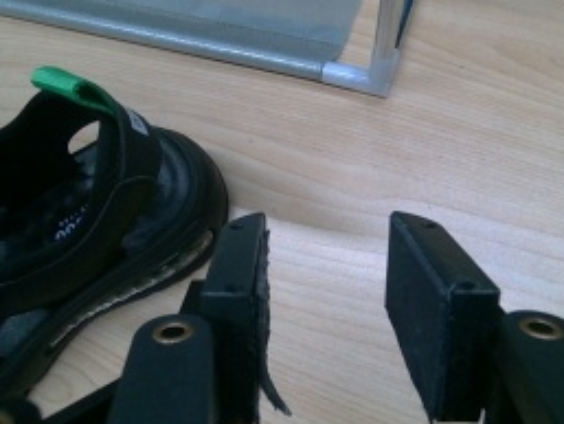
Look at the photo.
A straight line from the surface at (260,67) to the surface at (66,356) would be 17.3 cm long.
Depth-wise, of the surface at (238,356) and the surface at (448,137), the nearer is the surface at (238,356).
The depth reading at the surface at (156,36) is 27.3 cm.
